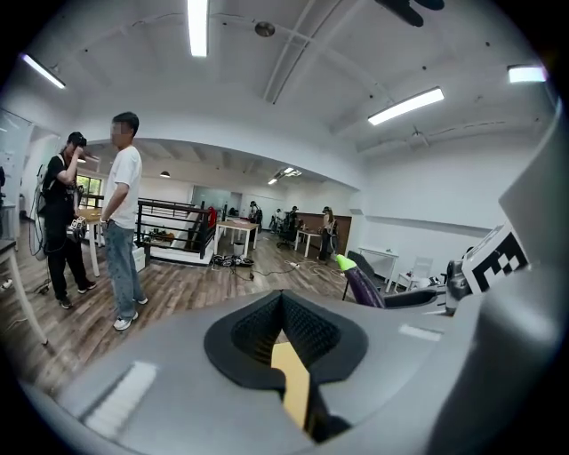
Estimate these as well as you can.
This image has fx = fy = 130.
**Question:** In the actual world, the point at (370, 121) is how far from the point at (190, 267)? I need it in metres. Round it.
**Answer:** The real-world distance between the point at (370, 121) and the point at (190, 267) is approximately 3.95 metres.

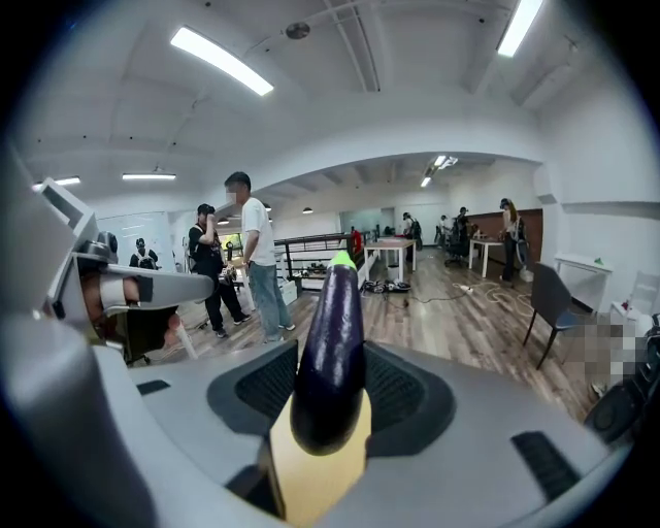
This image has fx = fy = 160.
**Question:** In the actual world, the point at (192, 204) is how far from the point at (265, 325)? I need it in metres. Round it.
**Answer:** The real-world distance between the point at (192, 204) and the point at (265, 325) is approximately 5.01 metres.

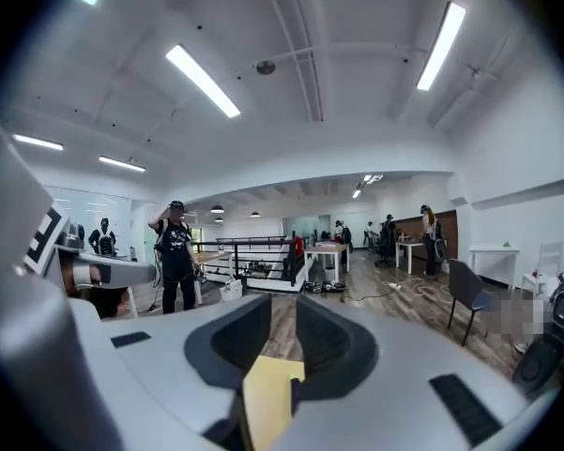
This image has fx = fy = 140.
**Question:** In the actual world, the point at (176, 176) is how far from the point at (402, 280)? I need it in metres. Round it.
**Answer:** The real-world distance between the point at (176, 176) and the point at (402, 280) is approximately 6.83 metres.

